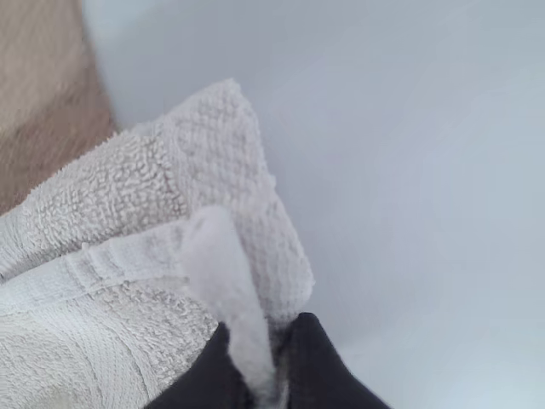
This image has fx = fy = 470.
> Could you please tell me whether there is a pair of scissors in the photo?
No, there isn't.
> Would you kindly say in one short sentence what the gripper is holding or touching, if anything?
The gripper is holding a white towel.
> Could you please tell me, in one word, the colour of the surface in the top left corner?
Brown
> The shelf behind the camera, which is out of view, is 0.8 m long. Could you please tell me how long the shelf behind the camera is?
0.8 m
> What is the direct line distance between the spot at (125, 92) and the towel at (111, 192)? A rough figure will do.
From the spot at (125, 92) to the towel at (111, 192) it is 29 mm.
